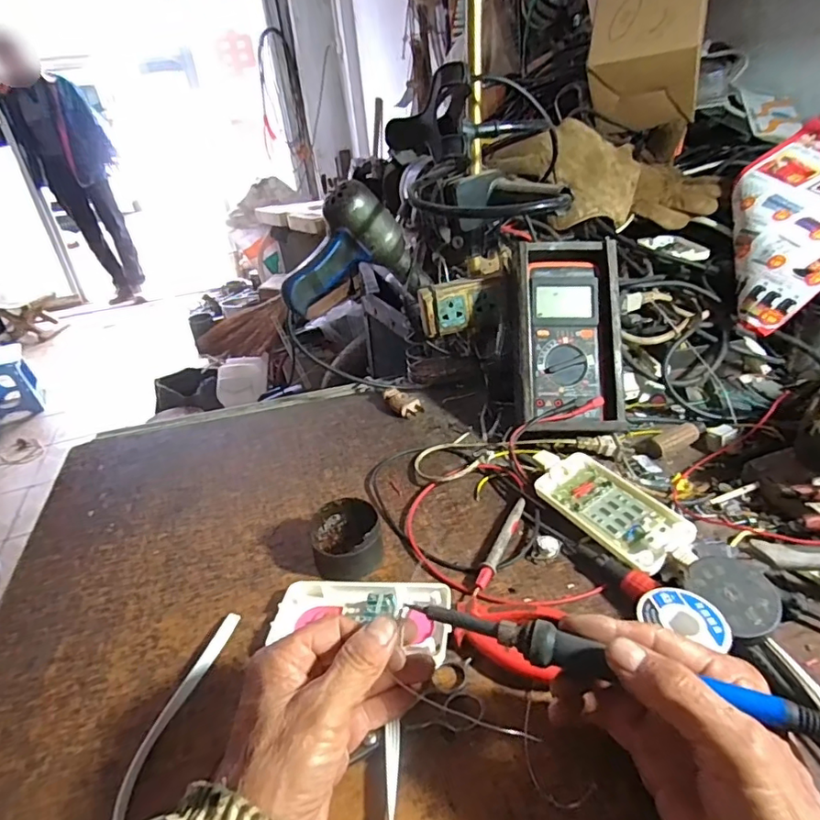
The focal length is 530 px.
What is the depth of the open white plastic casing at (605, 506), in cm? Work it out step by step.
Edges: (546, 468), (690, 564)
Physical span ≈ 14.8 cm
Apparent span = √((690 - 546)² + (564 - 468)²) = 173 px
Distance = focal length × physical span / apparent span = 530 × 14.8 / 173 = 45.3 cm
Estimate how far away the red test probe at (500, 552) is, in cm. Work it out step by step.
Edges: (524, 498), (474, 596)
Physical span ≈ 9.2 cm
Apparent span = √((524 - 474)² + (596 - 498)²) = 110 px
Distance = focal length × physical span / apparent span = 530 × 9.2 / 110 = 44.3 cm
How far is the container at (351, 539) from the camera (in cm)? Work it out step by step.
Edges: (347, 497), (347, 581)
Physical span ≈ 7.0 cm
Apparent span = 581 - 497 = 84 px
Distance = focal length × physical span / apparent span = 530 × 7.0 / 84 = 44.2 cm
